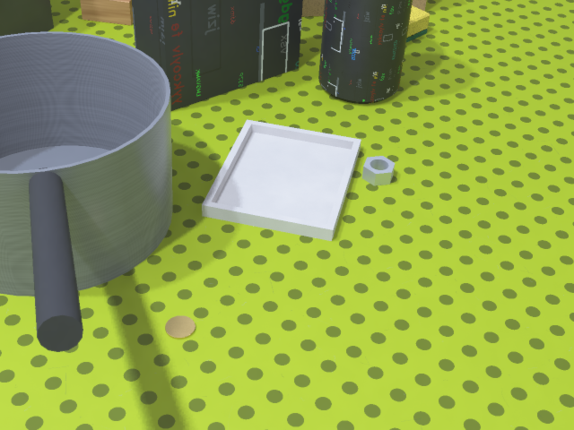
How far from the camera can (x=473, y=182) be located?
740 millimetres

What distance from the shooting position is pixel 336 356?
0.571 m

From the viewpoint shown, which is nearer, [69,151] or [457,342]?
[457,342]

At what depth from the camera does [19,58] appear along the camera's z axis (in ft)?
2.249

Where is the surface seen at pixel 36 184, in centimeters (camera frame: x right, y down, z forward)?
(-16.0, -2.0, 51.9)

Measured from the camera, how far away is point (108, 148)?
0.743 meters

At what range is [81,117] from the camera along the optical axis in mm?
729

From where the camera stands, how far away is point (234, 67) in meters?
0.827

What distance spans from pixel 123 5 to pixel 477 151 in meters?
0.437

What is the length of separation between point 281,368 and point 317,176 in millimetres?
223

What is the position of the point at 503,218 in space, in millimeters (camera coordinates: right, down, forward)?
(186, 3, 701)

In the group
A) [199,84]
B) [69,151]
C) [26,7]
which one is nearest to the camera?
[69,151]

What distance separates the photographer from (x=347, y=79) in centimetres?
81.4

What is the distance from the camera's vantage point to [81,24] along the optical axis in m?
0.942

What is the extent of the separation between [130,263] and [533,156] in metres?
0.396

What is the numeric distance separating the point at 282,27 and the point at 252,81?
64mm

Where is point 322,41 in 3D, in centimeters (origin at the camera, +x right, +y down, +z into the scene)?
(3.6, -17.6, 82.5)

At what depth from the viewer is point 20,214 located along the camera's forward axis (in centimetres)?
55.1

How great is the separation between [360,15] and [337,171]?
154mm

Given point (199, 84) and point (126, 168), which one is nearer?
point (126, 168)

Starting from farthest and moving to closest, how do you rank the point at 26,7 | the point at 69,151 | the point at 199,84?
the point at 26,7, the point at 199,84, the point at 69,151

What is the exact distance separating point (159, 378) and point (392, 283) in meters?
0.195

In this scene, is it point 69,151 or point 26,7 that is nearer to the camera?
point 69,151
